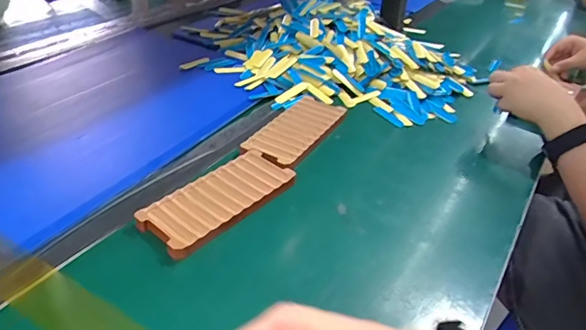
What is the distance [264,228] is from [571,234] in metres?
0.48

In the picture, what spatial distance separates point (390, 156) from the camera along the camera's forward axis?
0.62m

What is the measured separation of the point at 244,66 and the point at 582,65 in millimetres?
621

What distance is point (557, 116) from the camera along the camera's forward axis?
0.59 metres

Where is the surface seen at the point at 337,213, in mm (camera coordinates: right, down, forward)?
(51, 56, 523)

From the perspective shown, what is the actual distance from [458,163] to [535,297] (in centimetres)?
26.9

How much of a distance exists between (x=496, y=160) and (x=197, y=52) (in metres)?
0.58

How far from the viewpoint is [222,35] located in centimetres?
95.8

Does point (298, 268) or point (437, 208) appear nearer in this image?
point (298, 268)

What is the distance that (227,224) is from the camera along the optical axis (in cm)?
47.8

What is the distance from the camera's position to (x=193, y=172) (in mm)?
552

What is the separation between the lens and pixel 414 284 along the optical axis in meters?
0.45

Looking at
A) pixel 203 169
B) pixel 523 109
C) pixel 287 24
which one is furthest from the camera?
pixel 287 24

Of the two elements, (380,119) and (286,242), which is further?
(380,119)

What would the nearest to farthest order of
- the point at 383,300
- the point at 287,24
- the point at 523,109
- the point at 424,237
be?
the point at 383,300
the point at 424,237
the point at 523,109
the point at 287,24

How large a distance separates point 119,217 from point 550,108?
0.55 meters

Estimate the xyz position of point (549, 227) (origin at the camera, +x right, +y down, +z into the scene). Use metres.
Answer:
(0.383, 0.093, 0.677)

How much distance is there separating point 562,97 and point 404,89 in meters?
0.24

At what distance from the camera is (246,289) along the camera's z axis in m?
0.43

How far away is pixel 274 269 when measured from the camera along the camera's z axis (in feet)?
1.46

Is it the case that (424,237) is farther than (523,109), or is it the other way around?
(523,109)

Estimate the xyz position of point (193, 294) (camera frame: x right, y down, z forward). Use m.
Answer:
(-0.094, 0.121, 0.426)

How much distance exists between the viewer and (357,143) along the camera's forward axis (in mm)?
636
